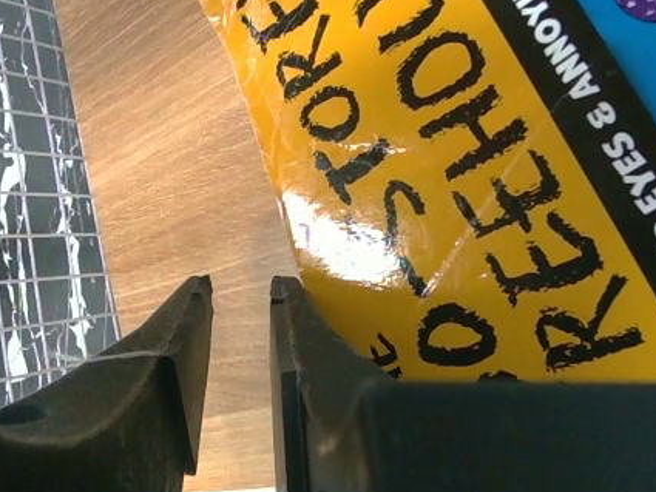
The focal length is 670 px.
**Question:** depth of the surface at 207,227
**Answer:** approximately 0.180 metres

**Question:** Measured from the camera, is the surface at 36,355 farther than the surface at 264,420? Reply YES or NO.
**Answer:** YES

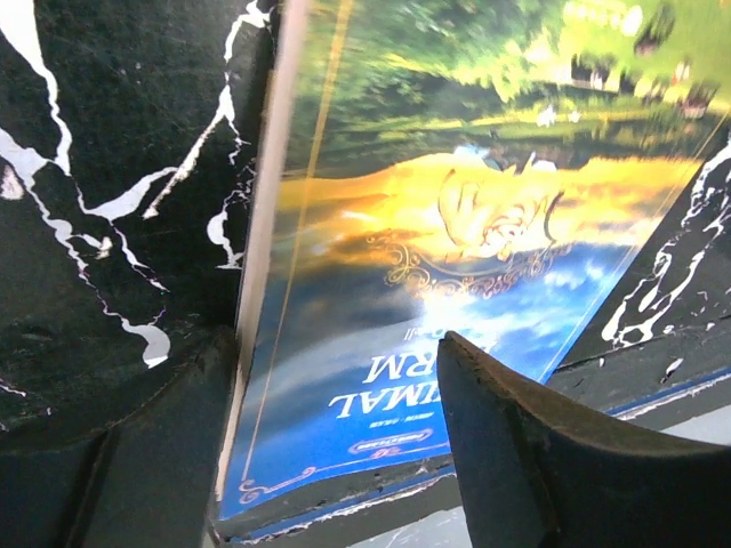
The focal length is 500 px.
**Question:** depth of the surface at 422,106
**Answer:** approximately 0.112 metres

**Question:** Measured from the camera, is the surface at 321,454 farther than the surface at 490,247? Reply YES or NO.
**Answer:** YES

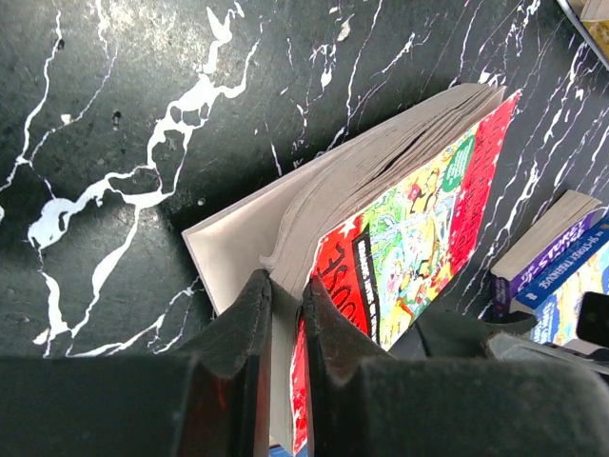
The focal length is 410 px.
**Question:** depth of the surface at 8,288
**Answer:** approximately 0.145 metres

**Question:** Measured from the camera, is the surface at 252,399 farther than the surface at 122,86? Reply YES or NO.
**Answer:** NO

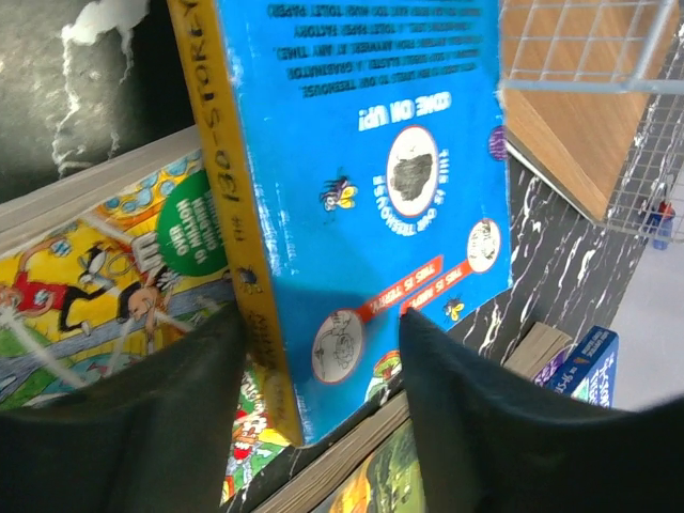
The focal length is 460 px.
**Question:** depth of the surface at 288,219
**Answer:** approximately 0.118 metres

**Question:** Measured from the camera, is the surface at 171,210 farther than the surface at 639,68? Reply YES or NO.
**Answer:** NO

